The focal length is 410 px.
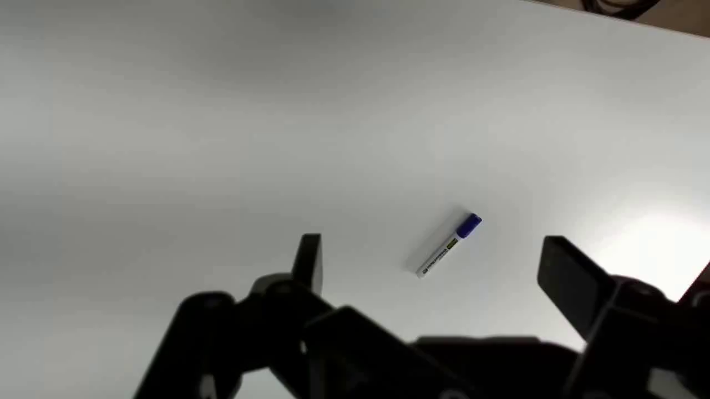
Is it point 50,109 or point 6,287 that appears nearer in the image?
point 50,109

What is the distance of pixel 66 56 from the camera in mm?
420

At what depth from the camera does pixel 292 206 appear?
1.806ft

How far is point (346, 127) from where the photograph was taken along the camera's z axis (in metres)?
0.500

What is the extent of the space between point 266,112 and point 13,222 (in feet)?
1.150

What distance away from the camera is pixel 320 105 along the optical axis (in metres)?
0.482

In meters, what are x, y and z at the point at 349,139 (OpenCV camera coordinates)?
(-0.010, -0.077, 0.510)

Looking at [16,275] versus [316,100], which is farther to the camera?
[16,275]

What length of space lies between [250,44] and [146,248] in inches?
12.33

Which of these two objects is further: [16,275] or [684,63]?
[16,275]

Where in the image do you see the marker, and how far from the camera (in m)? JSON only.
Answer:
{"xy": [447, 247], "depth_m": 0.607}

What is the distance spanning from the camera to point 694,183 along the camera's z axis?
24.26 inches

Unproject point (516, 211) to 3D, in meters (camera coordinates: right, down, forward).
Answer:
(0.235, 0.016, 0.602)

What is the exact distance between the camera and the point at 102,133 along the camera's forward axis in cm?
46.7

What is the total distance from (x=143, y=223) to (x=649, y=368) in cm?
56.5

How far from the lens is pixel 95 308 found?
0.598 meters

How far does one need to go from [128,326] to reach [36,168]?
27.5 centimetres

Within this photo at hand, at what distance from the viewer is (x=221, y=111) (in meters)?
0.470
